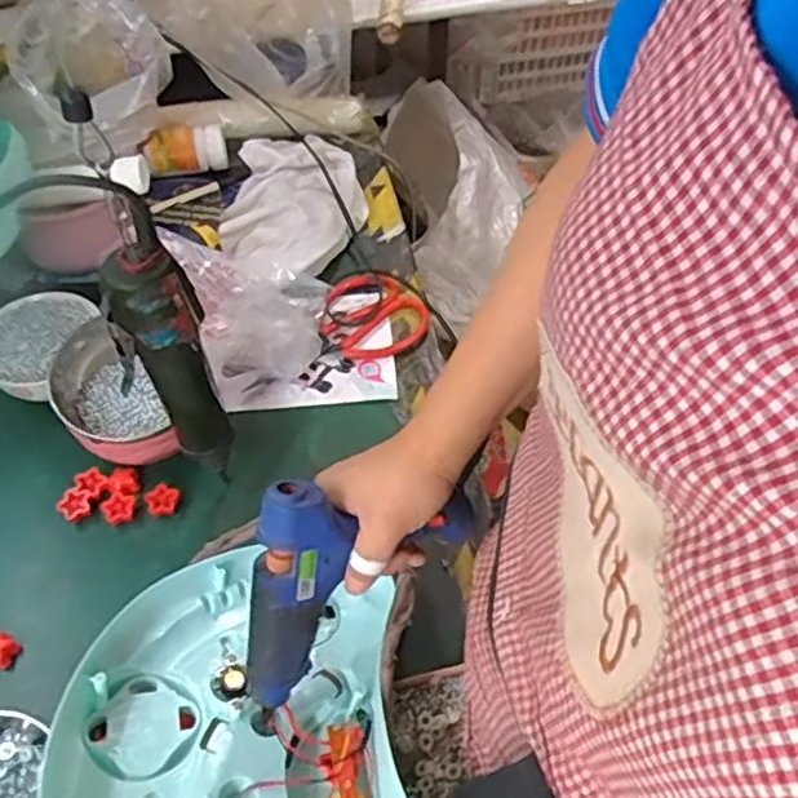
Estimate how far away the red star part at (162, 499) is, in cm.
63.5
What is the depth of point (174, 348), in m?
0.497
